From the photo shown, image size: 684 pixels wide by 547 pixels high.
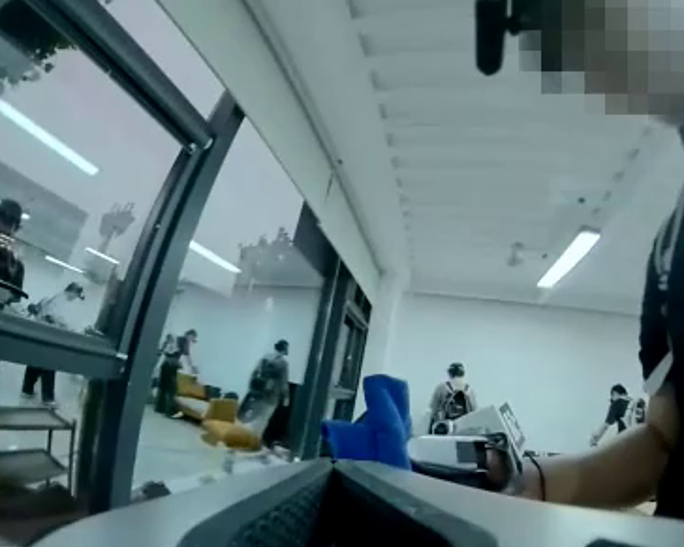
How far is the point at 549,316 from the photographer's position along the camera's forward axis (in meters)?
3.46

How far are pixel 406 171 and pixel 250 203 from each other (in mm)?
1546

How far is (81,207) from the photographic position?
613 mm

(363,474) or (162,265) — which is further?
(162,265)

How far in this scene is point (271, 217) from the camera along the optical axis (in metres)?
1.51

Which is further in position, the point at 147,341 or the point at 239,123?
the point at 239,123

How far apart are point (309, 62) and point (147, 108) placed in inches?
36.51

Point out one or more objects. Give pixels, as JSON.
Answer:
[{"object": "blue cloth", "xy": [374, 421]}]

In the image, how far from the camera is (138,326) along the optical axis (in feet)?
2.34

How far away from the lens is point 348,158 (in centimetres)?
197.8

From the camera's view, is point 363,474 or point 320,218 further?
point 320,218

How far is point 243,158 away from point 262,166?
0.452ft

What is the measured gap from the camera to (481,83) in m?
1.52

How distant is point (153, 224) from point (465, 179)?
2291 mm

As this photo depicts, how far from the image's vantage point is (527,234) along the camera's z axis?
2.67m

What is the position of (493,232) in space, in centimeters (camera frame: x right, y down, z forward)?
(156.1, -46.2, 280.4)

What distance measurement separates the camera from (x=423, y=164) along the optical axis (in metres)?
2.28

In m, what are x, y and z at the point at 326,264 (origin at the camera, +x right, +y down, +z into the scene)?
(-0.133, -0.082, 2.391)
